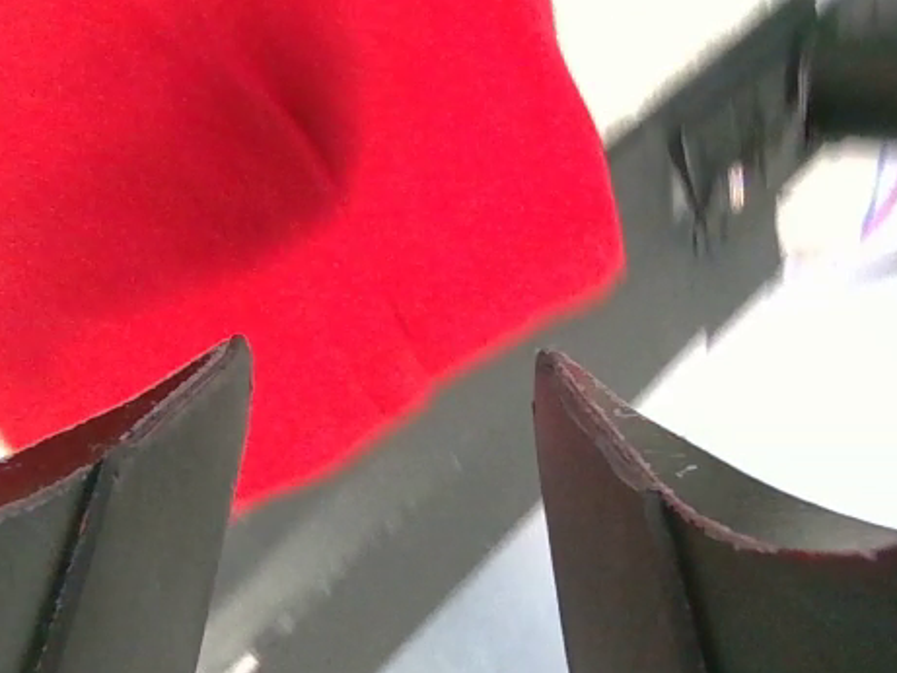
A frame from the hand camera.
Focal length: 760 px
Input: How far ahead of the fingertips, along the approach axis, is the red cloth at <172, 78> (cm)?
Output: Around 9.7 cm forward.
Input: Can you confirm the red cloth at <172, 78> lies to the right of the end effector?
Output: No.
